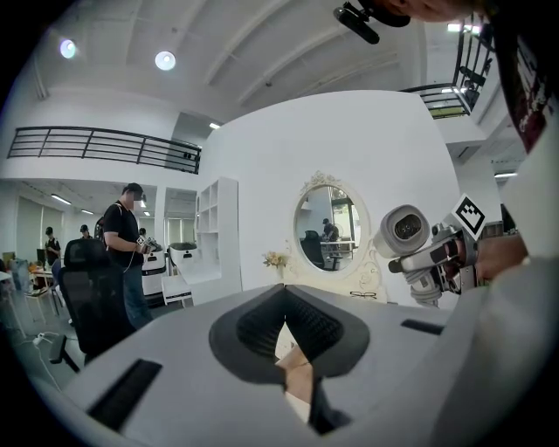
Between the spot at (222, 191) and the spot at (203, 147), the object deeper in the scene is the spot at (203, 147).
Of the spot at (226, 254) and the spot at (292, 141), the one in front from the camera's view is the spot at (292, 141).
Straight-line distance, the spot at (194, 182) to the spot at (226, 254): 2.60 m.
Seen from the camera, the spot at (203, 154) lies at a depth of 2.88 m.
A straight line from the spot at (206, 155) to the spot at (203, 154) would be 0.39 m long.
From the lens, the spot at (194, 182) is about 2.94 m away.
